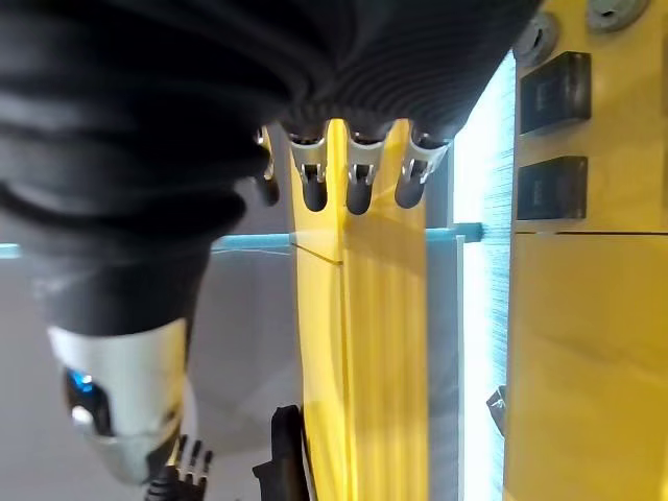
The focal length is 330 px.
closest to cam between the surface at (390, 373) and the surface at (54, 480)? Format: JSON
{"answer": "surface at (390, 373)"}
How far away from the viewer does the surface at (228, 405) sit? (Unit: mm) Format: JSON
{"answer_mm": 885}
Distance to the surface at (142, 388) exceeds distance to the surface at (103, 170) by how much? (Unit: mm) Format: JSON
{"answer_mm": 33}
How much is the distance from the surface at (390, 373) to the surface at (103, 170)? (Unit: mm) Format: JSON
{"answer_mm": 211}
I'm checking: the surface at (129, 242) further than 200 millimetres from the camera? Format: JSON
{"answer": false}
